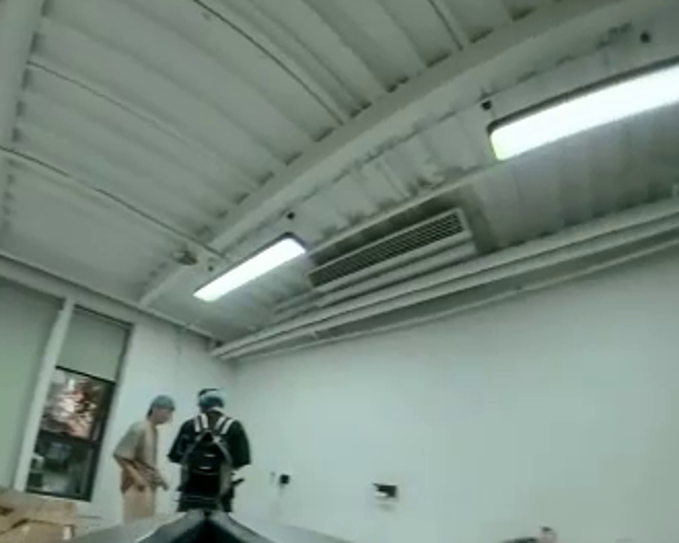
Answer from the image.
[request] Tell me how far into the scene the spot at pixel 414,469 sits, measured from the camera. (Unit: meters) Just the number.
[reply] 2.203
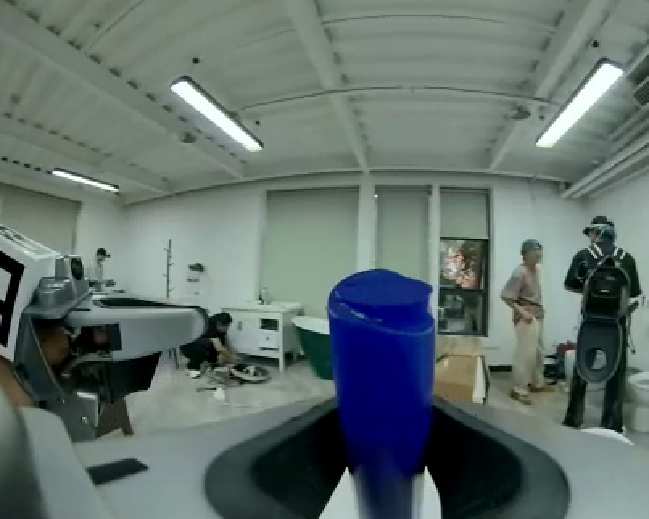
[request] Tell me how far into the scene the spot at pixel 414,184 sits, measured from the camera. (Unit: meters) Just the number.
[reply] 3.131
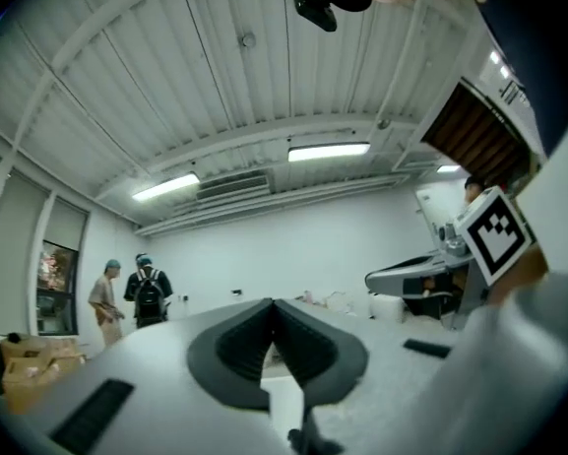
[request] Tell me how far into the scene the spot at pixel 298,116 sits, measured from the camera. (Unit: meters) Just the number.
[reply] 1.547
